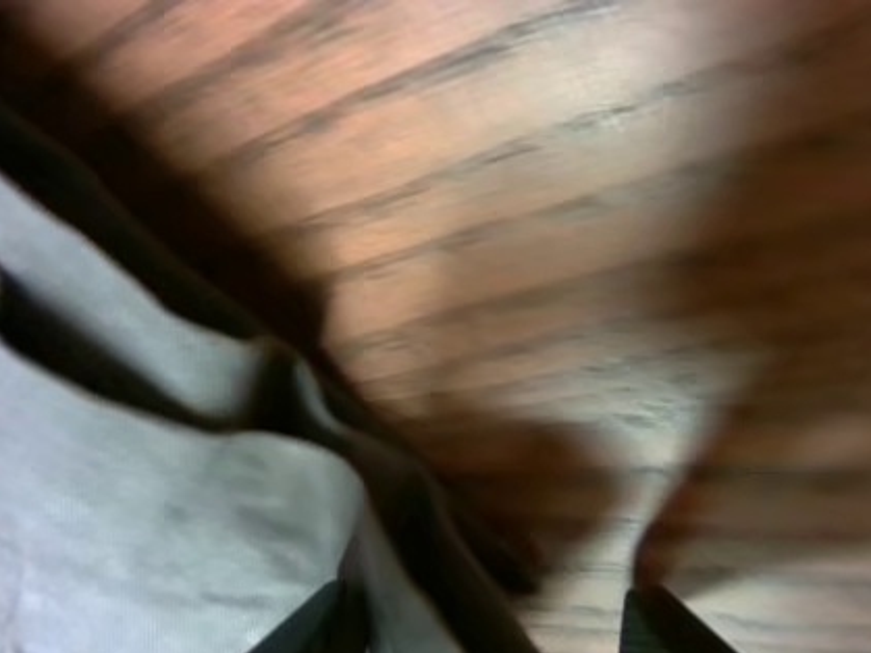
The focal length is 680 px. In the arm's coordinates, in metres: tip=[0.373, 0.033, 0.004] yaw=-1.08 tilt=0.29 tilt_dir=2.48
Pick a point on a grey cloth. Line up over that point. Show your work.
Grey cloth: pixel (92, 523)
Spot straight below the gripper: (503, 577)
Error right in the image: about -0.080 m
Error up in the image: about -0.010 m (as if seen from straight overhead; perspective puts the point's pixel above the landing spot)
Image right, in the arm's axes = (cos(yaw), sin(yaw)) = (cos(-1.08), sin(-1.08)) = (0.471, -0.882)
Image up, in the arm's axes = (-sin(yaw), cos(yaw)) = (0.882, 0.471)
Move = error right * image right + error up * image up = -0.080 * (0.471, -0.882) + (-0.010) * (0.882, 0.471) = (-0.046, 0.066) m
Goal = tip + move = (0.373, 0.033) + (-0.046, 0.066) = (0.327, 0.099) m
Length of the move = sqrt((-0.046)^2 + 0.066^2) = 0.080 m
Lined up to begin with (within 0.02 m)? 0.080 >= 0.02, so no
